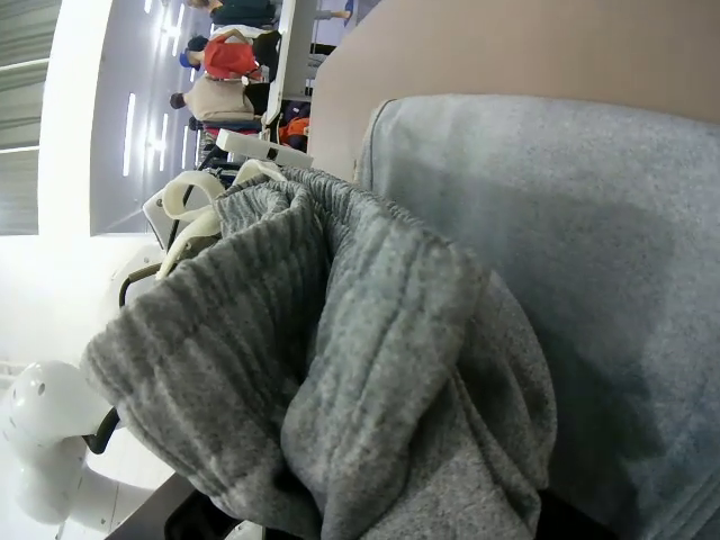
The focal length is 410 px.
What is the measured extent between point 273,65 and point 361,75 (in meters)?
1.428

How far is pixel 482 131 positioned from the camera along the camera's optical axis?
183 mm

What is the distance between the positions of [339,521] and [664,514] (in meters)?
0.094

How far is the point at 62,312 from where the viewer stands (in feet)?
10.489

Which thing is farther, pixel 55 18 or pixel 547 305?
pixel 55 18

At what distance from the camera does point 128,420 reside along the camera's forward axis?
74mm

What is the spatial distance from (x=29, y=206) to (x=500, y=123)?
4192mm

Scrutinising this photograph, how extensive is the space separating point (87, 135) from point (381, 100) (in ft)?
12.609

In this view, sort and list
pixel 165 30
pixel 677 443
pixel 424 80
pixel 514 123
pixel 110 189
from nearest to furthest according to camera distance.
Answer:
pixel 677 443, pixel 514 123, pixel 424 80, pixel 110 189, pixel 165 30

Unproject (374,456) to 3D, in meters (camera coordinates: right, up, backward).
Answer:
(0.003, -0.032, -0.070)

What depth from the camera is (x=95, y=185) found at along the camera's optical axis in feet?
10.778

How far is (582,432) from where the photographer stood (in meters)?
0.117

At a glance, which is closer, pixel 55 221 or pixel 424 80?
pixel 424 80

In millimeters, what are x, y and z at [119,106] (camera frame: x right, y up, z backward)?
(-2648, 1942, -3685)

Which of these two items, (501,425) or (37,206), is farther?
(37,206)

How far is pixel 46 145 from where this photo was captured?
282.7 centimetres

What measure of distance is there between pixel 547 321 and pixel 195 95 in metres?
4.122

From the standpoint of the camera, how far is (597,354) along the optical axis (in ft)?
0.379

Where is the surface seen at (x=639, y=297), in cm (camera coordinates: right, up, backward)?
(8.4, -0.5, -10.3)

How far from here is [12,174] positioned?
273.2 centimetres

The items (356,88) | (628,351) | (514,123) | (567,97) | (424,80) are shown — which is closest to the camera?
(628,351)

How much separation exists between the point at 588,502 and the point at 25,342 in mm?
4504

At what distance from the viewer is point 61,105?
2.793m
